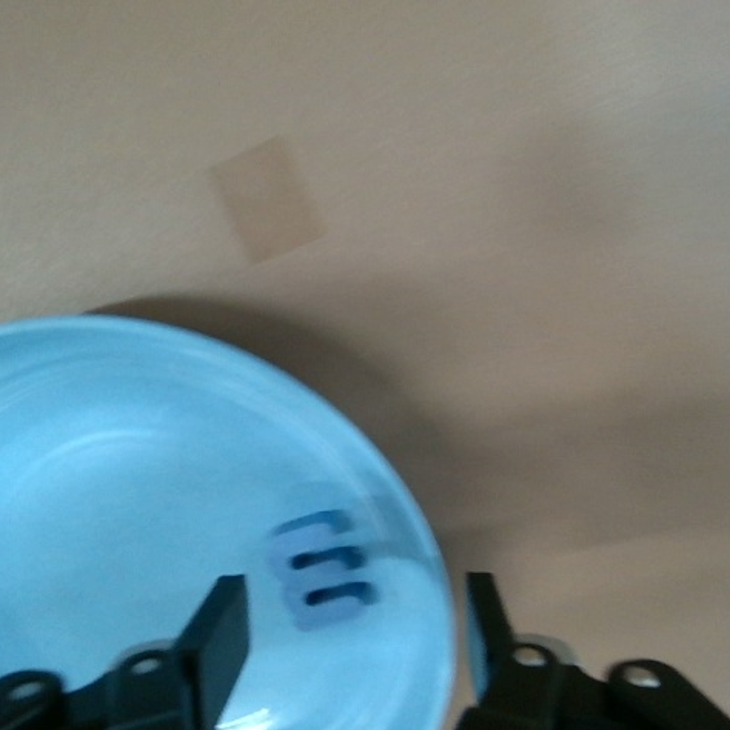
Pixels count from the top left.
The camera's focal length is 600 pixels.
> Would the blue plate at (66, 508) remain out ahead of the end effector after it moves 1.3 cm forward? Return a boolean.
True
> How far must I translate sideways so my jaws align with the blue plate at (66, 508)?
From here, 9.5 cm to the left.
> Does the hand have to go higher or lower in its camera image to point at the blue plate at (66, 508)?
In the picture, up.
